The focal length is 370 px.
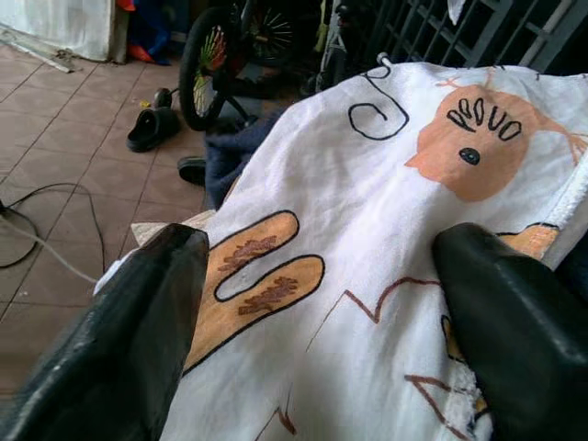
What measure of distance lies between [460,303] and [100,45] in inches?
71.29

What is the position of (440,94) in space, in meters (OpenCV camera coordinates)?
(0.052, -0.044, 0.134)

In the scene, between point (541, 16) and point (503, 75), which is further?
point (541, 16)

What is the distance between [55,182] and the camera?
104.4 centimetres

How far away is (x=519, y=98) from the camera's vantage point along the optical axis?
0.126m

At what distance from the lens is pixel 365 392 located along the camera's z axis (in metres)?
0.084

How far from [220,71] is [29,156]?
63.6cm

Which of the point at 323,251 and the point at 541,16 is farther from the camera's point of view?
the point at 541,16

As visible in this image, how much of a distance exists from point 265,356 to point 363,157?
7.4 cm

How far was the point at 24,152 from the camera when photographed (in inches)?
43.05

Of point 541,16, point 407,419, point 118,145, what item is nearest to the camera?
point 407,419

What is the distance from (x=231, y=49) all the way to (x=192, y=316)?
1.390m

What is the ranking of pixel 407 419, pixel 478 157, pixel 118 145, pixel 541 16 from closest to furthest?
1. pixel 407 419
2. pixel 478 157
3. pixel 541 16
4. pixel 118 145

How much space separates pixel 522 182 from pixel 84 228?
1052mm

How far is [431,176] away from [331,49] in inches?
56.23

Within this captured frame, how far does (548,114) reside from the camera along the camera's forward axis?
0.124 meters

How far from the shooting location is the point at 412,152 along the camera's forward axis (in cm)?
12.6

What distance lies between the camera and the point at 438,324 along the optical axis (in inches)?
3.47

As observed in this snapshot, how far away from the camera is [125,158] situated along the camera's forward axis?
3.849 feet

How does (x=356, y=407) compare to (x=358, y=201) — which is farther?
(x=358, y=201)

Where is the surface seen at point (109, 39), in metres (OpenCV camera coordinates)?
(-0.755, -0.718, 1.521)

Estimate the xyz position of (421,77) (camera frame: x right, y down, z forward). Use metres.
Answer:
(0.047, -0.051, 0.138)

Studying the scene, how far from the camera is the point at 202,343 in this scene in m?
0.103
